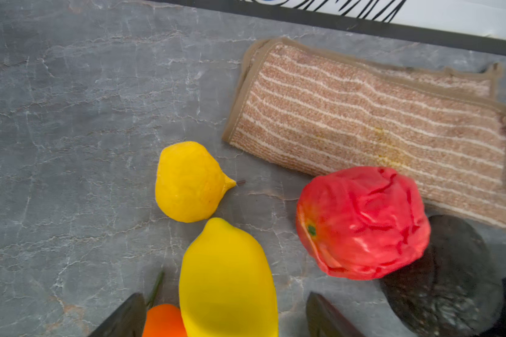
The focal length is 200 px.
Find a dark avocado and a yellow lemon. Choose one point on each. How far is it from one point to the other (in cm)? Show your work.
Dark avocado: at (445, 292), depth ≈ 11.9 cm
Yellow lemon: at (193, 184), depth ≈ 13.1 cm
Difference in the image plane ≈ 16.1 cm
Depth difference = 13.1 - 11.9 = 1.2 cm
Total distance = √(difference in the image plane² + depth difference²) = √(16.1² + 1.2²) = 16.1 cm
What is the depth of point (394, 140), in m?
0.180
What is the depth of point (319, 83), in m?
0.189
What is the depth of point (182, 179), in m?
0.130
